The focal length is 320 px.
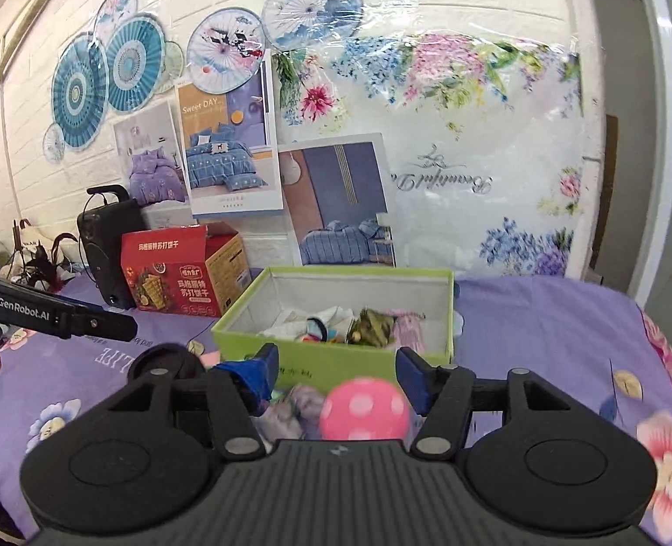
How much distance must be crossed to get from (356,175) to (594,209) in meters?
0.400

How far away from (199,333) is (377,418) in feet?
1.317

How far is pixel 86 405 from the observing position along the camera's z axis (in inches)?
14.33

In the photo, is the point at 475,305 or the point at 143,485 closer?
the point at 143,485

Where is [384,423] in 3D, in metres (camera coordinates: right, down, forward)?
(0.033, 0.102, 0.204)

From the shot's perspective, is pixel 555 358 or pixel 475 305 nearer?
pixel 555 358

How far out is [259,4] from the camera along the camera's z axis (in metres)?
0.396

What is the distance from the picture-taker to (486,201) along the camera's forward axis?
452mm

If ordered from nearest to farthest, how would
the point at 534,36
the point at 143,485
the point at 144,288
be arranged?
the point at 143,485
the point at 534,36
the point at 144,288

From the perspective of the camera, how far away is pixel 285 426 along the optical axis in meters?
0.314

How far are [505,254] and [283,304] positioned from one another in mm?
370

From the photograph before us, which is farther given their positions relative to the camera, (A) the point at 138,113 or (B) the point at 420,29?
(A) the point at 138,113

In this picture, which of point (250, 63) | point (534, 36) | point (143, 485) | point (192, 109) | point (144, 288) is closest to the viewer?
point (143, 485)

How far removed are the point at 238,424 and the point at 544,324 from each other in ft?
1.537

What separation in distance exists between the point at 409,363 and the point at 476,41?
1.518ft

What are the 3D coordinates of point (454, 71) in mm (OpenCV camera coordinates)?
(165, -282, 372)

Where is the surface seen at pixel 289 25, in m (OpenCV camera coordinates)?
(-0.076, -0.394, 0.406)

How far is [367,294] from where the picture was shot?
1.560ft

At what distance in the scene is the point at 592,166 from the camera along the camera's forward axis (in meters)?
0.373

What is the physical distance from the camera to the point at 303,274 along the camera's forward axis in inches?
19.48

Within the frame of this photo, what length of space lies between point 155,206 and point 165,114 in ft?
0.688

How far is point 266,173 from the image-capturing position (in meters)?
0.515

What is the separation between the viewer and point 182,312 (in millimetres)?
569
